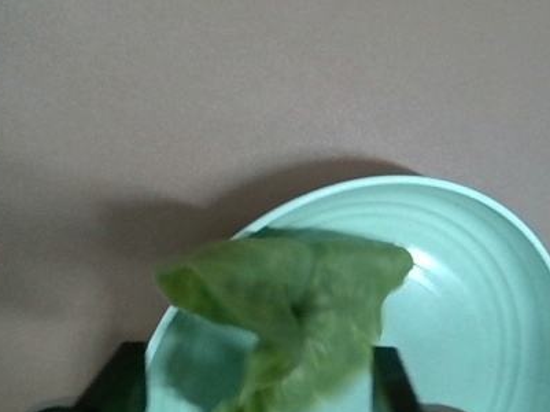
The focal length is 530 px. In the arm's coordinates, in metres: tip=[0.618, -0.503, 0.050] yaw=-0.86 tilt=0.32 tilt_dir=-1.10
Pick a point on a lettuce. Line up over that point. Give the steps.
Lettuce: at (288, 313)
Spot straight below the gripper: (254, 373)
Gap right in the picture: about 0.012 m
Gap up in the picture: about 0.019 m
Picture right, in the arm's axes = (cos(yaw), sin(yaw)) = (cos(-0.86), sin(-0.86)) = (0.652, -0.758)
Picture up, in the arm's axes = (-sin(yaw), cos(yaw)) = (0.758, 0.652)
Move = gap right * picture right + gap up * picture up = 0.012 * (0.652, -0.758) + 0.019 * (0.758, 0.652) = (0.022, 0.003) m
Target = tip + move = (0.618, -0.503) + (0.022, 0.003) = (0.640, -0.500) m
Length of the move = sqrt(0.022^2 + 0.003^2) = 0.022 m
Lined up already (within 0.02 m)? 0.022 >= 0.02, so no
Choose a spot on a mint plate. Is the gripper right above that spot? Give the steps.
Mint plate: at (495, 313)
Spot straight below the gripper: (254, 373)
Gap right in the picture: about 0.116 m
Gap up in the picture: about -0.009 m (as if seen from straight overhead; perspective puts the point's pixel above the landing spot)
Picture right, in the arm's axes = (cos(yaw), sin(yaw)) = (cos(-0.86), sin(-0.86)) = (0.652, -0.758)
Picture up, in the arm's axes = (-sin(yaw), cos(yaw)) = (0.758, 0.652)
Move = gap right * picture right + gap up * picture up = 0.116 * (0.652, -0.758) + (-0.009) * (0.758, 0.652) = (0.069, -0.094) m
Target = tip + move = (0.618, -0.503) + (0.069, -0.094) = (0.687, -0.597) m
Length of the move = sqrt(0.069^2 + (-0.094)^2) = 0.117 m
Lined up (within 0.02 m)? 0.117 >= 0.02, so no
